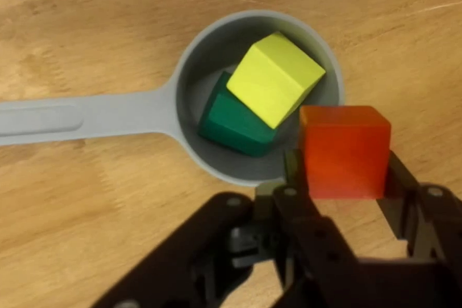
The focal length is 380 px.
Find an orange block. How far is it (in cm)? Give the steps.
Pixel: (348, 160)
Opposite edges: (302, 152), (390, 152)
Size in pixels = 390 - 302 = 88 px
Actual size ≈ 3.4 cm
Distance = focal length × actual size / size in pixels = 380 × 3.4 / 88 = 14.7 cm
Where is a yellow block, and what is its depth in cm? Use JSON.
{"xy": [275, 79], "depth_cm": 18.6}
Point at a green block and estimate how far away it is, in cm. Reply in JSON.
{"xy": [234, 120], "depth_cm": 20.2}
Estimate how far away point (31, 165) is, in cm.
22.2
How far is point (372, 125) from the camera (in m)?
0.14
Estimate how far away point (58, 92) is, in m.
0.22
